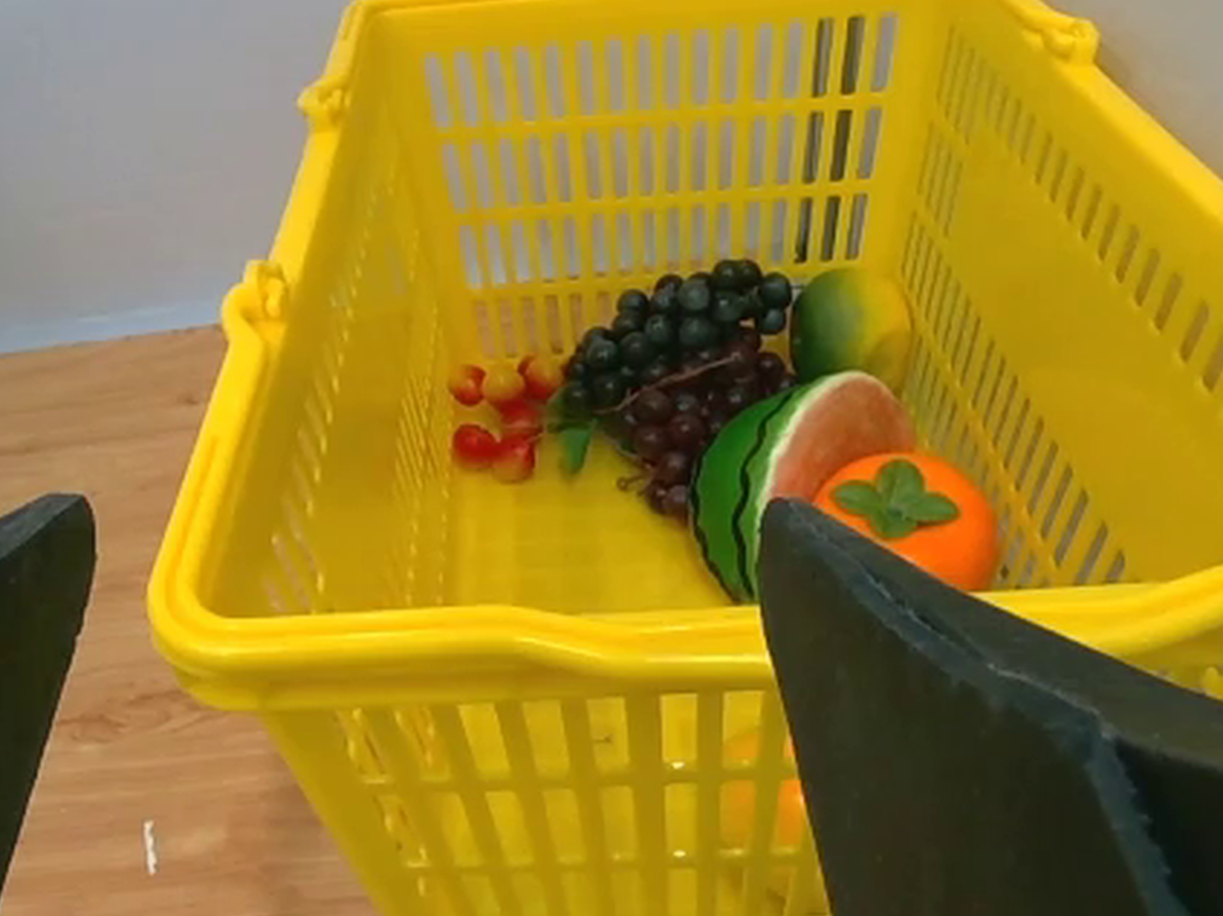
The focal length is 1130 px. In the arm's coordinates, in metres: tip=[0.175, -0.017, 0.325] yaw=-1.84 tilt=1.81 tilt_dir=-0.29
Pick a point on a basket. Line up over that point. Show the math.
Basket: pixel (498, 677)
Spot straight below the gripper: below the image
Error right in the image ≈ 0.003 m
Error up in the image ≈ 0.053 m
Image right, in the arm's axes = (cos(yaw), sin(yaw)) = (cos(-1.84), sin(-1.84)) = (-0.266, -0.964)
Image up, in the arm's axes = (-sin(yaw), cos(yaw)) = (0.964, -0.266)
Move = error right × image right + error up × image up = 0.003 × (-0.266, -0.964) + 0.053 × (0.964, -0.266) = (0.050, -0.017) m
Target = tip + move = (0.175, -0.017) + (0.050, -0.017) = (0.225, -0.034) m
Distance to move = √(0.050² + (-0.017)²) = 0.053 m
Lined up already (within 0.02 m)? 0.053 ≥ 0.02, so no
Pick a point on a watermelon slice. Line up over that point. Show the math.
Watermelon slice: pixel (787, 443)
Spot straight below the gripper: below the image
Error right in the image ≈ 0.129 m
Error up in the image ≈ 0.295 m
Image right, in the arm's axes = (cos(yaw), sin(yaw)) = (cos(-1.84), sin(-1.84)) = (-0.266, -0.964)
Image up, in the arm's axes = (-sin(yaw), cos(yaw)) = (0.964, -0.266)
Move = error right × image right + error up × image up = 0.129 × (-0.266, -0.964) + 0.295 × (0.964, -0.266) = (0.250, -0.203) m
Target = tip + move = (0.175, -0.017) + (0.250, -0.203) = (0.425, -0.220) m
Distance to move = √(0.250² + (-0.203)²) = 0.322 m
Lined up already (within 0.02 m)? 0.322 ≥ 0.02, so no
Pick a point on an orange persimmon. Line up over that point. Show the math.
Orange persimmon: pixel (903, 501)
Spot straight below the gripper: below the image
Error right in the image ≈ 0.174 m
Error up in the image ≈ 0.262 m
Image right, in the arm's axes = (cos(yaw), sin(yaw)) = (cos(-1.84), sin(-1.84)) = (-0.266, -0.964)
Image up, in the arm's axes = (-sin(yaw), cos(yaw)) = (0.964, -0.266)
Move = error right × image right + error up × image up = 0.174 × (-0.266, -0.964) + 0.262 × (0.964, -0.266) = (0.206, -0.237) m
Target = tip + move = (0.175, -0.017) + (0.206, -0.237) = (0.381, -0.254) m
Distance to move = √(0.206² + (-0.237)²) = 0.314 m
Lined up already (within 0.02 m)? 0.314 ≥ 0.02, so no
